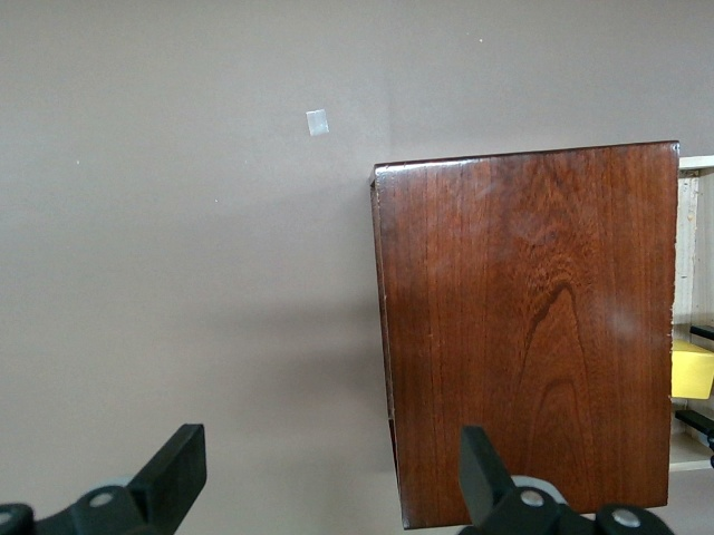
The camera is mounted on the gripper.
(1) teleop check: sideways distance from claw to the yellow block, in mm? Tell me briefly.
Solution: For the yellow block: 342 millimeters to the right.
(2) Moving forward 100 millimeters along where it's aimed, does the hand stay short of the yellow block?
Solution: yep
